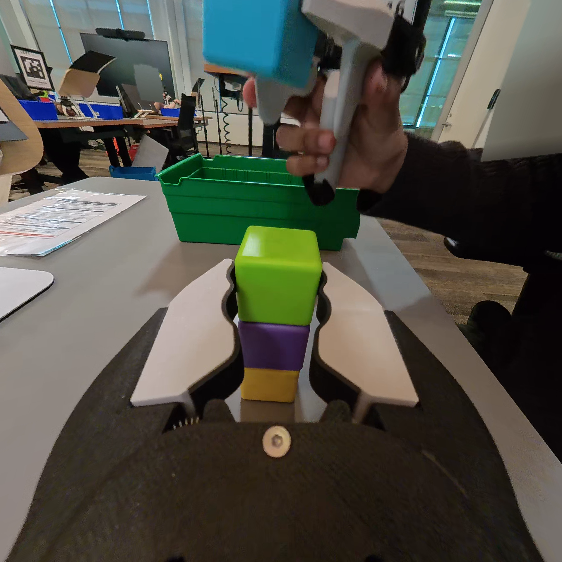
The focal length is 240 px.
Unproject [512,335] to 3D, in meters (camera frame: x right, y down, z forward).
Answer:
(0.279, 0.066, 0.284)

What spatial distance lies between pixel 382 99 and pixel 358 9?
0.064 m

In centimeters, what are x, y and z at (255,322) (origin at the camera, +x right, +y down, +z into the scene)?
(-1.4, 2.3, 13.2)

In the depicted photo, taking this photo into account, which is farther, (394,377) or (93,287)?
(93,287)

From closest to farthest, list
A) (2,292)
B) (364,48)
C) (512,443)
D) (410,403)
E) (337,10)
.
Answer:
(410,403) → (337,10) → (364,48) → (512,443) → (2,292)

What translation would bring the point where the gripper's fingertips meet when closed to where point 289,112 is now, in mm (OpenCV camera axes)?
(9, -139, 63)

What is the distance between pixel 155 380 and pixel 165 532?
34 mm

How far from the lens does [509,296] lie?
154.4cm

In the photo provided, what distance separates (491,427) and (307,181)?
10.01 inches

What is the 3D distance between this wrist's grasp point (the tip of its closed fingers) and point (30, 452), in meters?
0.193

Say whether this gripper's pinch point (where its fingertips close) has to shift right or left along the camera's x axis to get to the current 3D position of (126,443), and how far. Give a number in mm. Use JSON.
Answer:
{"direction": "left", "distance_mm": 33}

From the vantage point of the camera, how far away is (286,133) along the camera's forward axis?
0.204m

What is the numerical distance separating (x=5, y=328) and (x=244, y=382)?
9.49 inches

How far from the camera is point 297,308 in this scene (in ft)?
0.402

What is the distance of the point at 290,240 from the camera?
0.127m

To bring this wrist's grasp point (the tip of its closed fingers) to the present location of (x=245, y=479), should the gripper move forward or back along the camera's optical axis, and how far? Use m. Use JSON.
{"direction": "back", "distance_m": 0.100}

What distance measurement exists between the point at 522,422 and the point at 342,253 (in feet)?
0.887

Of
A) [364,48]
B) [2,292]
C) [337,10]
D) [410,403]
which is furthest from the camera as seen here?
[2,292]

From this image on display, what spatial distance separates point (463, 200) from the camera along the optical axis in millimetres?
276

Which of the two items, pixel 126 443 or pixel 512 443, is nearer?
pixel 126 443

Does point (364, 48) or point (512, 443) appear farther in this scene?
point (512, 443)

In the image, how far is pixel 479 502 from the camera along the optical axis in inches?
1.77

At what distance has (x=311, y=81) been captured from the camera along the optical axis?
188 mm

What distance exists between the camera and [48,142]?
1.753 m

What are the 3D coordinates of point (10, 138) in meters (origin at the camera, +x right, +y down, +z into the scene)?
(-0.248, -0.132, 0.217)

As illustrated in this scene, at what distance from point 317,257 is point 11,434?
8.88 inches

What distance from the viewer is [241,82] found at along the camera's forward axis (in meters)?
1.479
